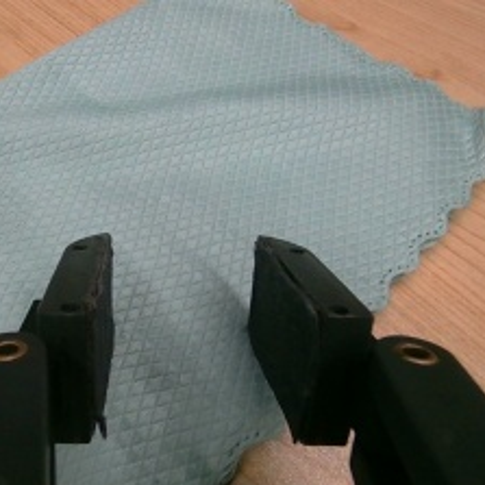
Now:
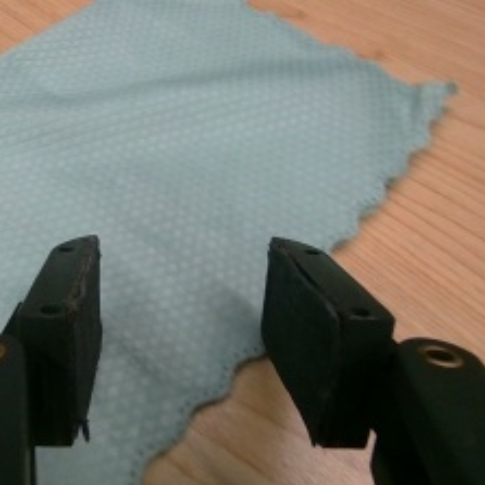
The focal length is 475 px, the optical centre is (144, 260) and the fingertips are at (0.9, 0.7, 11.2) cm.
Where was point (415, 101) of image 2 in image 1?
[477, 127]
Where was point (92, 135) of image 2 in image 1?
[135, 148]
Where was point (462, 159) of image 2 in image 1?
out of view
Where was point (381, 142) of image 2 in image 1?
[442, 170]
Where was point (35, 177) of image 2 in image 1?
[75, 190]
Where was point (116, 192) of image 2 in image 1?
[160, 211]
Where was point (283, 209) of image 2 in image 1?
[337, 238]
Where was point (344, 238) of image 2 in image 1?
[402, 272]
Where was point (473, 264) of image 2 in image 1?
out of view
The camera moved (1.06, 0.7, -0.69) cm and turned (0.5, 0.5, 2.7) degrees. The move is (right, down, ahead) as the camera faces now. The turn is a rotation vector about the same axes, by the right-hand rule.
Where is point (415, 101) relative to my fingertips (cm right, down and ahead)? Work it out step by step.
Match in image 1: (477, 127)
Lens distortion: small
Without the rotation = (477, 127) rotated by (-0.5, -0.5, -2.7) degrees = (464, 117)
Parallax in x = 464 − 415 = 49 px
Pixels from centre = 464 − 144 = 320 px
Depth = (focal length × move right − pixels from centre × move ahead) / parallax = (475 × 1.06 − 320 × (-0.69)) / 49 = (503.5 − (-220.8)) / 49 = 724.3 / 49 = 14.8 cm
Right of the camera = (x − centre x) × depth / focal length = (415 − 144) × 14.8 / 475 = 8.4 cm
Down from the camera = (y − centre y) × depth / focal length = (101 − 260) × 14.8 / 475 = -5.0 cm
Offset = (right, down, depth) − fingertips = (8.4, -5.0, 14.8) − (0.9, 0.7, 11.2) = (7.5, -5.7, 3.6) cm
Between the fingers? no
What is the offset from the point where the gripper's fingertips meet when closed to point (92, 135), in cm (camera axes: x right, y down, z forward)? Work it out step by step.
Match in image 1: (135, 148)
Lens distortion: small
Without the rotation = (135, 148) rotated by (-0.5, -0.5, -2.7) degrees = (126, 153)
Parallax in x = 126 − 92 = 34 px
Pixels from centre = 126 − 144 = -18 px
Depth = (focal length × move right − pixels from centre × move ahead) / parallax = (475 × 1.06 − (-18) × (-0.69)) / 34 = (503.5 − 12.42) / 34 = 491.08 / 34 = 14.4 cm
Right of the camera = (x − centre x) × depth / focal length = (92 − 144) × 14.4 / 475 = -1.6 cm
Down from the camera = (y − centre y) × depth / focal length = (135 − 260) × 14.4 / 475 = -3.8 cm
Offset = (right, down, depth) − fingertips = (-1.6, -3.8, 14.4) − (0.9, 0.7, 11.2) = (-2.5, -4.5, 3.2) cm
Between the fingers? no
